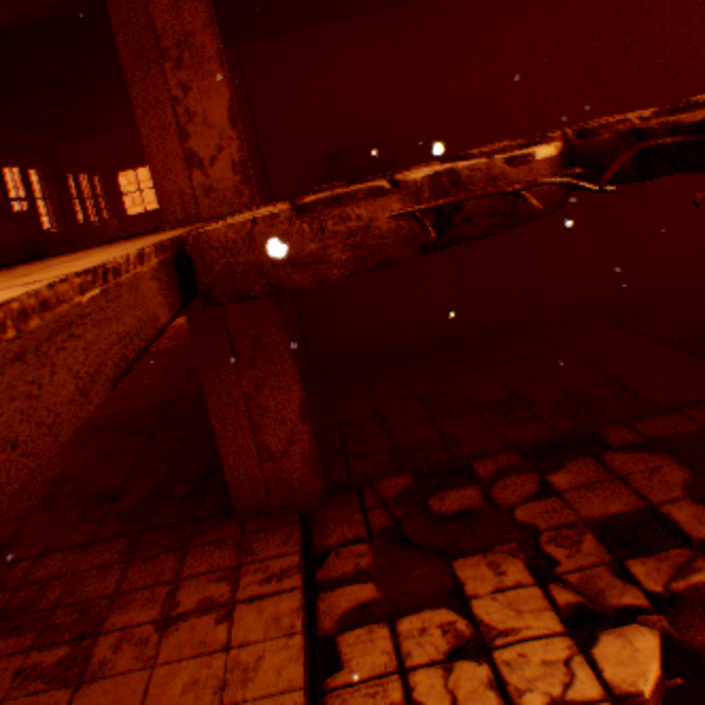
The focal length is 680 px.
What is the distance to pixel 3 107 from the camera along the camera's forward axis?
1048cm

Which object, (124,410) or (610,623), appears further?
(124,410)

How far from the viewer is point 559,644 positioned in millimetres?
4757

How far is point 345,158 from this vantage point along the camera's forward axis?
10117 millimetres

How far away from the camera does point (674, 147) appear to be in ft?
11.4

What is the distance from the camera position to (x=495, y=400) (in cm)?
879

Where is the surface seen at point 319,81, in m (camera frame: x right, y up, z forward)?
(-0.57, 4.59, 10.90)

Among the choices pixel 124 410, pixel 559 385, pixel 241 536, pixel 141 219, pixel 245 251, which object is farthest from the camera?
pixel 141 219

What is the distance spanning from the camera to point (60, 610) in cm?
615

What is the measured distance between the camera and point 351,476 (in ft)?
24.7

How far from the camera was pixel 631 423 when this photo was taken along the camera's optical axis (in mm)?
7467

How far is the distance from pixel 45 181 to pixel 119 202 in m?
5.24

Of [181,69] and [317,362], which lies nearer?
[181,69]

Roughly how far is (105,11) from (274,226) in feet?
19.4

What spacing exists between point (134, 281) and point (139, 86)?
4519mm

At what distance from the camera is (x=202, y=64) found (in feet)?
20.0

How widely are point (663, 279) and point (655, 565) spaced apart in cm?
824

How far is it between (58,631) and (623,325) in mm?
8483

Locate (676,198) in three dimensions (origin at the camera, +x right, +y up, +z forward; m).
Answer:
(5.53, 2.73, 11.97)

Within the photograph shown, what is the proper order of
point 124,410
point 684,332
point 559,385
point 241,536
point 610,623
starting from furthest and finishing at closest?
point 124,410
point 684,332
point 559,385
point 241,536
point 610,623

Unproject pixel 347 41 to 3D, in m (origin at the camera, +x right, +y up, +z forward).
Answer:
(-0.10, 5.24, 10.78)

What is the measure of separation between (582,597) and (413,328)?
23.7 feet
